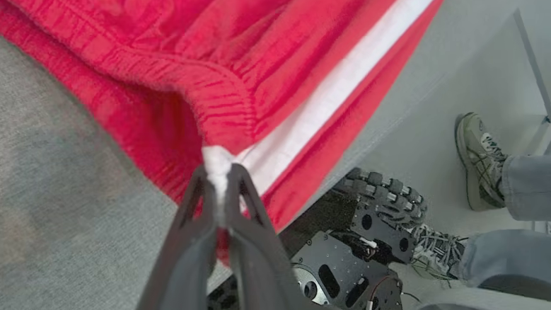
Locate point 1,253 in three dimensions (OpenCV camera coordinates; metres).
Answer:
(-0.125, 0.046, 0.147)

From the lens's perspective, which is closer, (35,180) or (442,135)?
(35,180)

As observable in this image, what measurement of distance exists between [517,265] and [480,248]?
0.07 metres

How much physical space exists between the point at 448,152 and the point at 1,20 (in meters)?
0.98

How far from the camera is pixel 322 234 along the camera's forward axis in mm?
528

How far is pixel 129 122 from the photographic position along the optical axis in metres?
0.15

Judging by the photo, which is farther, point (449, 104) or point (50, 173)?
point (449, 104)

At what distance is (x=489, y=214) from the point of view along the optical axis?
1045 mm

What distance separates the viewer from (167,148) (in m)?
0.16

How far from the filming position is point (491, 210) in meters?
1.02

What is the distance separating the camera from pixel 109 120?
0.501ft

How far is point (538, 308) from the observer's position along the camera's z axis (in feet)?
0.94

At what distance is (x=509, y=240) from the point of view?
2.469ft

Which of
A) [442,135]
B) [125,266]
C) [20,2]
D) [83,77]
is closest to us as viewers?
[20,2]

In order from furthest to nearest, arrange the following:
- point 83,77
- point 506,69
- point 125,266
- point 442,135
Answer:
point 506,69 → point 442,135 → point 125,266 → point 83,77

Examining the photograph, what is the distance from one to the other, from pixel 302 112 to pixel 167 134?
0.06 m

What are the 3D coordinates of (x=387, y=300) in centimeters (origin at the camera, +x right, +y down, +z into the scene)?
(17.9, 23.5, 61.5)

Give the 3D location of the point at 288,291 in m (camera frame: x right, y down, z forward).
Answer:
(0.002, 0.025, 0.068)

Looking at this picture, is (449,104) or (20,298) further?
(449,104)

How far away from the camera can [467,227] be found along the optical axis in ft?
3.30

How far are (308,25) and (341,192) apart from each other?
0.44 metres

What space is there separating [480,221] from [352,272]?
0.64 meters

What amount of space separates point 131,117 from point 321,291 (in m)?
0.45
